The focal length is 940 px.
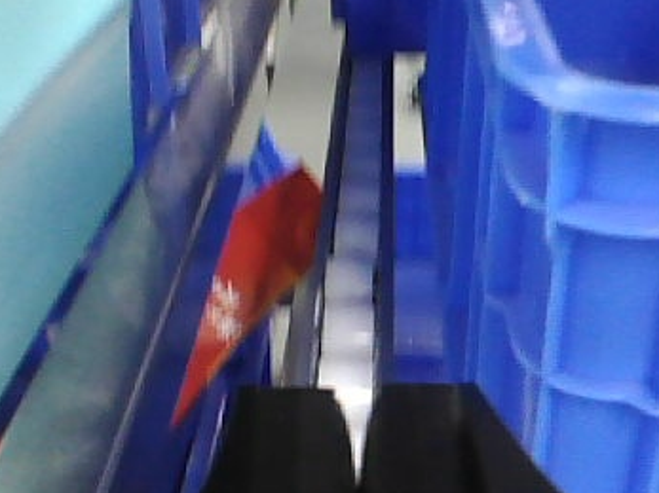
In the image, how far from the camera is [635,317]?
21.3cm

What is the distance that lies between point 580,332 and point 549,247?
0.027 metres

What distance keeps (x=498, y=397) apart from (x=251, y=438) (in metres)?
0.171

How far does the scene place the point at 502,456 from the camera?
0.099 meters

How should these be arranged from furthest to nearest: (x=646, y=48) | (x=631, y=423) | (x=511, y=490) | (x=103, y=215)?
(x=646, y=48)
(x=103, y=215)
(x=631, y=423)
(x=511, y=490)

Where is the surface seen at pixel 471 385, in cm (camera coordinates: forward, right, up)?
(11.4, 1.7, -1.7)

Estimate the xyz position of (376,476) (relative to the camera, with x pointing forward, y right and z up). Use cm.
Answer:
(9.5, 0.5, -2.3)

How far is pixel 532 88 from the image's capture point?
18.3cm

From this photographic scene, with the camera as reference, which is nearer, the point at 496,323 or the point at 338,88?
the point at 496,323

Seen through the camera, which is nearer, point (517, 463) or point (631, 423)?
point (517, 463)

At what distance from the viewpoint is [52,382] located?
12.73 inches

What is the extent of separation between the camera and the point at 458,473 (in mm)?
95

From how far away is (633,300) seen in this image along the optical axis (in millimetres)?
210

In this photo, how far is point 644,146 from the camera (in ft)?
0.615

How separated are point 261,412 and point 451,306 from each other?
276 mm

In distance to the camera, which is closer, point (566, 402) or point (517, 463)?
point (517, 463)

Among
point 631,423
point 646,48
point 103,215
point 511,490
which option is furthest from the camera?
point 646,48

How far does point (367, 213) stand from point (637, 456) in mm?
273

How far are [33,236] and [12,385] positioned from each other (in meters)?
0.054

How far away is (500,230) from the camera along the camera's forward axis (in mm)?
240

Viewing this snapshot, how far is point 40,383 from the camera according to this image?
1.057 feet

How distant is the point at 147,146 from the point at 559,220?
0.321m

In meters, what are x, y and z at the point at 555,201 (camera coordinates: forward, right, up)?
(0.196, 0.047, 0.009)
